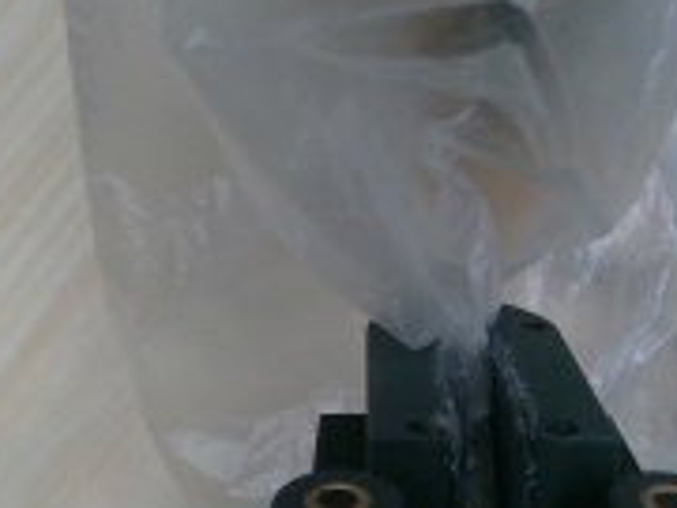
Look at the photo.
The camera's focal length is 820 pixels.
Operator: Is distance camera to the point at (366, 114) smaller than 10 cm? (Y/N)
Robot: N
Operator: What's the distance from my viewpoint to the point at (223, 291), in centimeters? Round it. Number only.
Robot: 18
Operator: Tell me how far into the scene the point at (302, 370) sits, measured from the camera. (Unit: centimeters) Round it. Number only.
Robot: 17
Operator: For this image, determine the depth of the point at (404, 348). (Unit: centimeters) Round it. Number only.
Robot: 11
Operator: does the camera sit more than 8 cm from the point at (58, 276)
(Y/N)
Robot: Y
